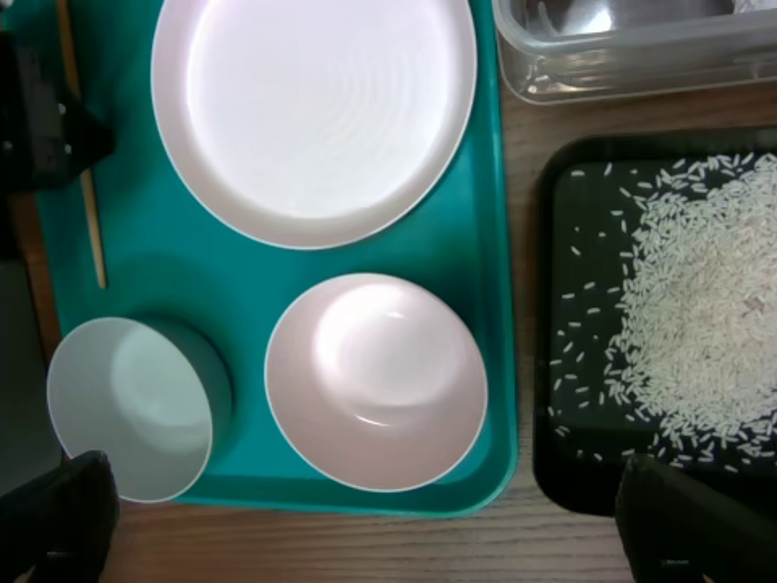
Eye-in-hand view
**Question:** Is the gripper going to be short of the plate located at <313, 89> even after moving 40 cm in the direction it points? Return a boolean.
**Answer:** False

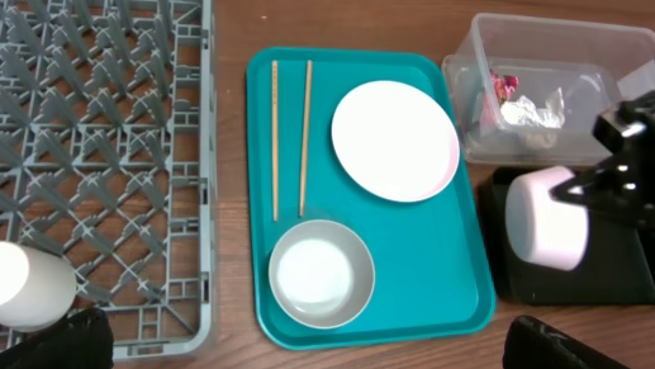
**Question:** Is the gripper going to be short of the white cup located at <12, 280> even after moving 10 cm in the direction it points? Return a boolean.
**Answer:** True

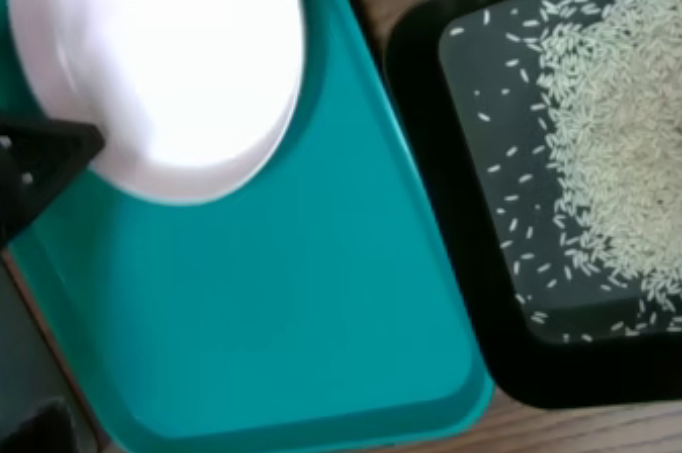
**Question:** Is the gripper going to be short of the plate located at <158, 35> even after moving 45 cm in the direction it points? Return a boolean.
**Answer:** False

